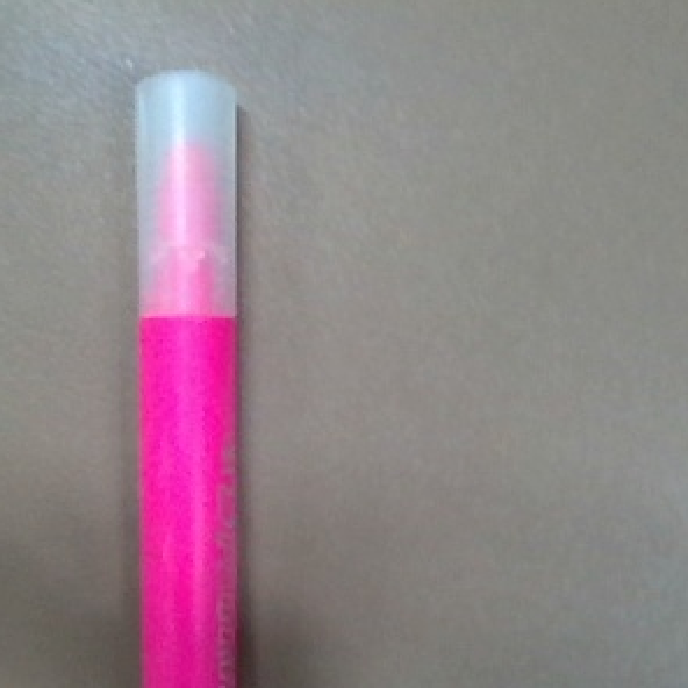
1. What would the pale translucent cap at 187,108 measure tip to tip (inches)?
1.4
2. Not the length, the width: how wide is the pale translucent cap at 187,108 (inches)?
0.6
3. The pale translucent cap at 187,108 — depth (inches)?
5.1
